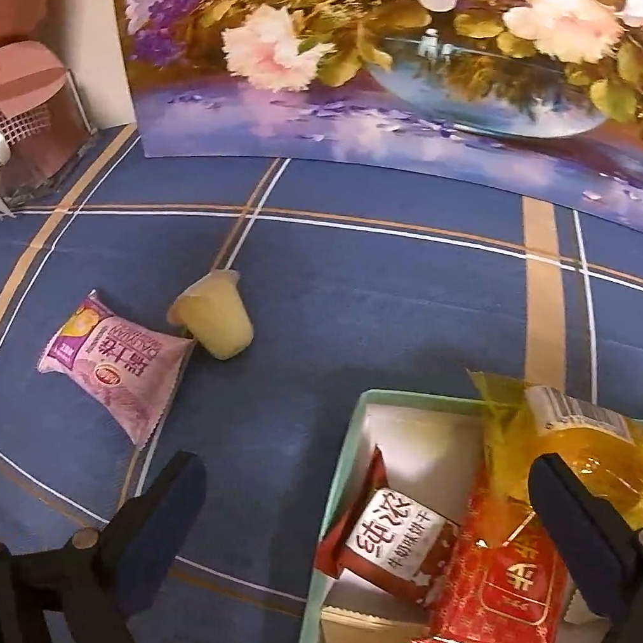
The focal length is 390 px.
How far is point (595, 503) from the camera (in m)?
0.076
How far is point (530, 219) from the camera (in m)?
0.260
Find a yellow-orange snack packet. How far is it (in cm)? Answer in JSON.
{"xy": [611, 452], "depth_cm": 12.4}
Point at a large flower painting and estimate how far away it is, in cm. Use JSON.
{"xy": [621, 65], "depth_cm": 16.6}
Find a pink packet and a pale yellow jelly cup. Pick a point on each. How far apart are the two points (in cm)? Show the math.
Pink packet: at (124, 363), depth ≈ 17.6 cm
Pale yellow jelly cup: at (209, 308), depth ≈ 18.8 cm
Difference in the image plane ≈ 5.4 cm
Depth difference = 18.8 - 17.6 = 1.2 cm
Distance = sqrt(difference in the image plane^2 + depth difference^2) = sqrt(5.4^2 + 1.2^2) = 5.5 cm
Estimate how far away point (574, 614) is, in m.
0.137
